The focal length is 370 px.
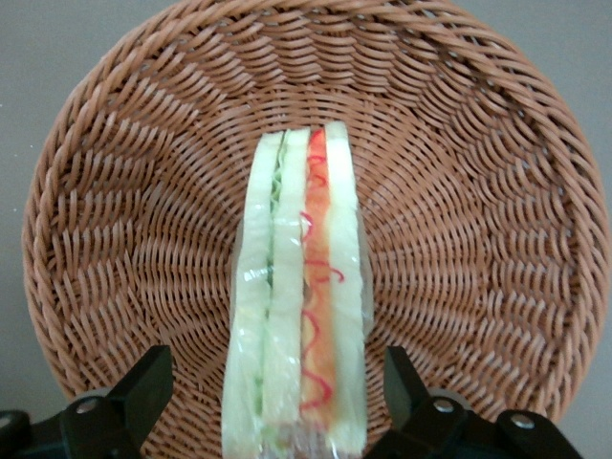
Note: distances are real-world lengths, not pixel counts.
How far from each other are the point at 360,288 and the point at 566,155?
0.111m

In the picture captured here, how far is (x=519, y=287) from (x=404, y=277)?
63 millimetres

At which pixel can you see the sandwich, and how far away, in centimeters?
(298, 287), 14.1 centimeters

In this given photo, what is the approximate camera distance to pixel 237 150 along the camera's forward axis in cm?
21.1

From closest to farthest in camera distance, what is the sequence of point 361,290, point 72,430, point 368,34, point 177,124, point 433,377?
point 72,430
point 361,290
point 368,34
point 177,124
point 433,377

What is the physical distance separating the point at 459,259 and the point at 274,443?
0.152 m

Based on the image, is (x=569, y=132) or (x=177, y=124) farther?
(x=177, y=124)

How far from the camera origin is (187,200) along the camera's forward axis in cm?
22.0

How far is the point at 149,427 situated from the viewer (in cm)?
12.8

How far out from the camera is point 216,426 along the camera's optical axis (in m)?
0.240

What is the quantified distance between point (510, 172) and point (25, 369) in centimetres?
33.9

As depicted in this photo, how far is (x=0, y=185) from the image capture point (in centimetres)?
23.9

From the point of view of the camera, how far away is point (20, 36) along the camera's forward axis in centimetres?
22.2

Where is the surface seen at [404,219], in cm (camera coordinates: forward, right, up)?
(21.6, 5.6, 0.9)

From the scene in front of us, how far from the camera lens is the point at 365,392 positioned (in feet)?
0.427

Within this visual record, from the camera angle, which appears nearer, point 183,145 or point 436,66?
point 436,66

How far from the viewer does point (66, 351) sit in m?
0.201

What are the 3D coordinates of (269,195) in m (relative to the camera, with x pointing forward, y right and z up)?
(0.167, -0.018, 0.018)

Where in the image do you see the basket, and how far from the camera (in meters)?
(115, 201), 0.213 meters
